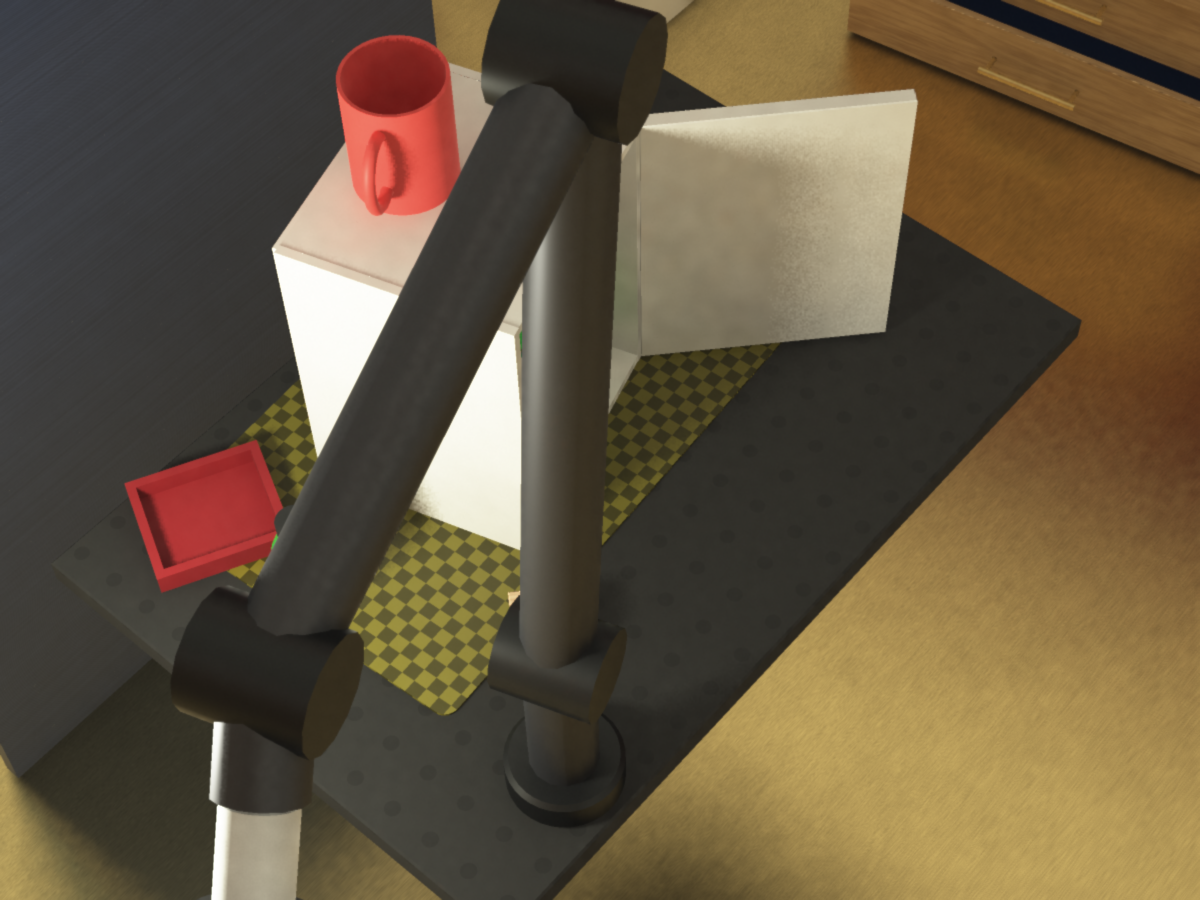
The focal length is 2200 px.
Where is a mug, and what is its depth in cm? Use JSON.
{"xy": [404, 144], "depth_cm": 160.5}
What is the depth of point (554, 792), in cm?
167.8
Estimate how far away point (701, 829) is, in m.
2.56
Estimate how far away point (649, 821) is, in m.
2.56
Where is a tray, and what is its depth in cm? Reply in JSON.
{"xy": [206, 515], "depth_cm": 186.6}
